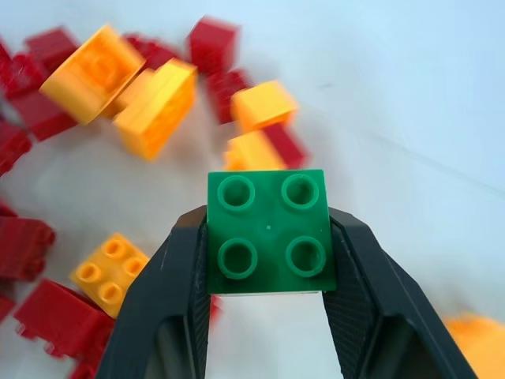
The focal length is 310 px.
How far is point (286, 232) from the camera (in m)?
0.083
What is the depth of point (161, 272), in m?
0.064
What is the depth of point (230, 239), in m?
0.080
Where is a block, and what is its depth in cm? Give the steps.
Pixel: (271, 232)
Edges: (267, 171), (271, 292)
Apparent size = sqrt((271 - 267)^2 + (292 - 171)^2) = 121 px
Actual size ≈ 3.3 cm
Depth = focal length * actual size / apparent size = 310 * 3.3 / 121 = 8.5 cm
